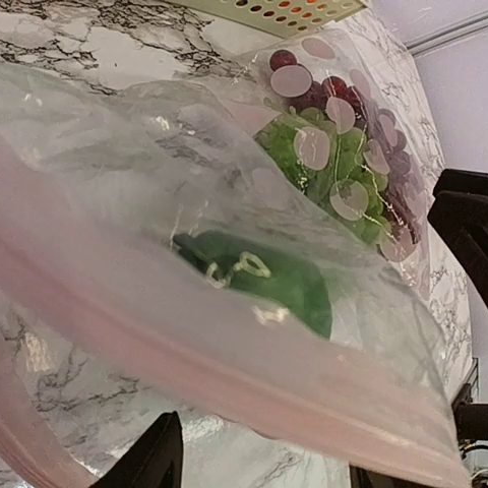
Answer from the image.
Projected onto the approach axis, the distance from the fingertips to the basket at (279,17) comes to 0.23 metres.
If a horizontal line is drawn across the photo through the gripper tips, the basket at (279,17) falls above it.
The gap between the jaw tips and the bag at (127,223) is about 0.11 metres.
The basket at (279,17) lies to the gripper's right.
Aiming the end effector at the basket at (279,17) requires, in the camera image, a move up.
